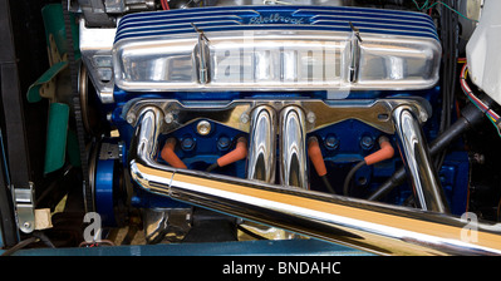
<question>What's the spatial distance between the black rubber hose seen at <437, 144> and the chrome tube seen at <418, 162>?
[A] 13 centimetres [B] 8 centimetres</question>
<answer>B</answer>
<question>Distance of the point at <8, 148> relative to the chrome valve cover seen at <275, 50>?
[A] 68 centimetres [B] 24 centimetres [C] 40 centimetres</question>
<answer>C</answer>
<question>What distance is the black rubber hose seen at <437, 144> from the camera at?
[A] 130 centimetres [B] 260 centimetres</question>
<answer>A</answer>
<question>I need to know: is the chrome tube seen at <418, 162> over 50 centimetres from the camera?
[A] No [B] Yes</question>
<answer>B</answer>
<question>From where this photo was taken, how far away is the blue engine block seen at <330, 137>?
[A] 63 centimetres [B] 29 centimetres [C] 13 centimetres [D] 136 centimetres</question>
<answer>D</answer>
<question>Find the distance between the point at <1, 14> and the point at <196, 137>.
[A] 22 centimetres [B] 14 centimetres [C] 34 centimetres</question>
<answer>C</answer>
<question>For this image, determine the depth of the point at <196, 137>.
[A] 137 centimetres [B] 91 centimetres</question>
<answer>A</answer>
